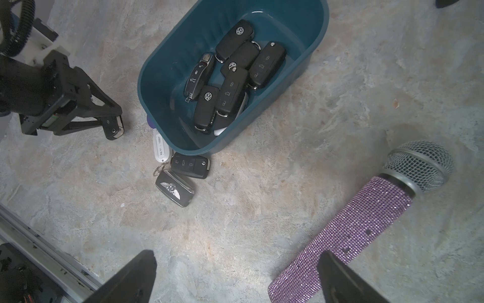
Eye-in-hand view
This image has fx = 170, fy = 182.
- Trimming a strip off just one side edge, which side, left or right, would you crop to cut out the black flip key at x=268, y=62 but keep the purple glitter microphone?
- left
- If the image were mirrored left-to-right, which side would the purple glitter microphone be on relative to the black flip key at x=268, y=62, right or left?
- left
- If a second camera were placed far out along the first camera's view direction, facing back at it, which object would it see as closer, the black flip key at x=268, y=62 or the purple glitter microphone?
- the black flip key
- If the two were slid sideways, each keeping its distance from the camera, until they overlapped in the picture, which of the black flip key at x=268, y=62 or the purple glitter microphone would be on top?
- the purple glitter microphone
